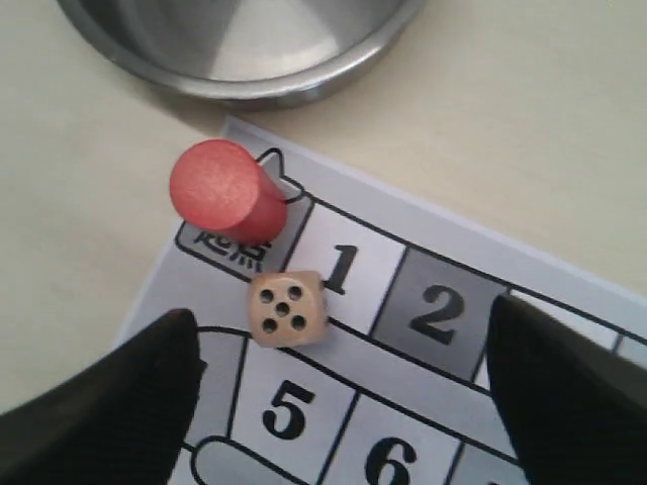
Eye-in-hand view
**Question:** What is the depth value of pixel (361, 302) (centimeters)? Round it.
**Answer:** 22 cm

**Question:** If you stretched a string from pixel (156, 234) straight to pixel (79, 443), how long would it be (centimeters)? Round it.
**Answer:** 18 cm

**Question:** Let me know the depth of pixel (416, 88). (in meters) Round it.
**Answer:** 0.23 m

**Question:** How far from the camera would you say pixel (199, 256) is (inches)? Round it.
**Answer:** 9 in

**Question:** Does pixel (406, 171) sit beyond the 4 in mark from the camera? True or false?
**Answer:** True

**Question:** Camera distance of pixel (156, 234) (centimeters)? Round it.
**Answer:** 23 cm

